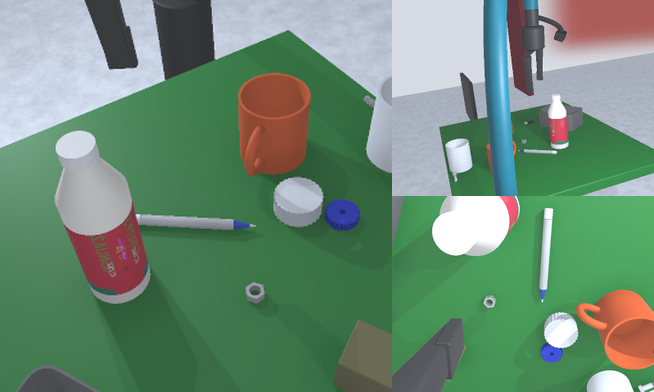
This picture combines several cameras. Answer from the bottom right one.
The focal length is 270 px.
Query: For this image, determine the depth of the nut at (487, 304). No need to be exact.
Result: From the lens, the nut at (487, 304) is about 40cm away.
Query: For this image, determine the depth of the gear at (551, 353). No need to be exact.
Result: From the lens, the gear at (551, 353) is about 43cm away.
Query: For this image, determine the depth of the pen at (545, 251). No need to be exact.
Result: From the lens, the pen at (545, 251) is about 36cm away.
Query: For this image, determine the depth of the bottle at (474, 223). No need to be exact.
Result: From the lens, the bottle at (474, 223) is about 19cm away.
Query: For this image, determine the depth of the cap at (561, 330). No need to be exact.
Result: From the lens, the cap at (561, 330) is about 39cm away.
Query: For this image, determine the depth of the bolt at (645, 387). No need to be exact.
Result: From the lens, the bolt at (645, 387) is about 43cm away.
